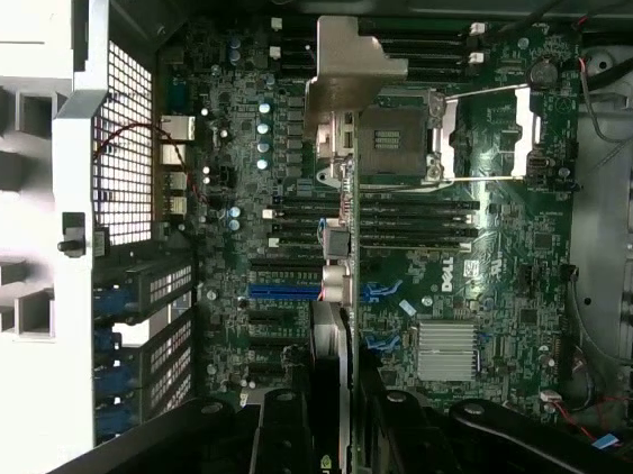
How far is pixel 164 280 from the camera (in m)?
0.267

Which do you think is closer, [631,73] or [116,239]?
[116,239]

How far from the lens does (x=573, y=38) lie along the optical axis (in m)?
0.328

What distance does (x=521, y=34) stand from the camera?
0.326m

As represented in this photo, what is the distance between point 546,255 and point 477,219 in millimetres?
61

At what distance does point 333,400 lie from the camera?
0.131m

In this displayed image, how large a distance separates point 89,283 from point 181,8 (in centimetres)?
17.7

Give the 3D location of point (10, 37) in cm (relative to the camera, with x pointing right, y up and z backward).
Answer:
(-24.6, 16.1, -34.7)

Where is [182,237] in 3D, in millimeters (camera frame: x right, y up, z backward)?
(-100, 0, -330)

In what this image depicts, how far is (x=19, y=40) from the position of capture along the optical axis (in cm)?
34.7

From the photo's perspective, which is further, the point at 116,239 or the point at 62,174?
the point at 116,239

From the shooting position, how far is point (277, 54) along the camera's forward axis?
1.011 feet

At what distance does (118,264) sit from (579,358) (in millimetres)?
335

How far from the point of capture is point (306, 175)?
1.091 feet

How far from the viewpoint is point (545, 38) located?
32.6 centimetres

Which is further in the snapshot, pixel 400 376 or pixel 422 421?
pixel 400 376

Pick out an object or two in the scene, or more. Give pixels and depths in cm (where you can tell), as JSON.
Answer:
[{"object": "gpu", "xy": [336, 295]}, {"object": "CPU socket", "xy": [399, 145], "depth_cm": 33.0}]

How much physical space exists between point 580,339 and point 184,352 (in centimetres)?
29.8
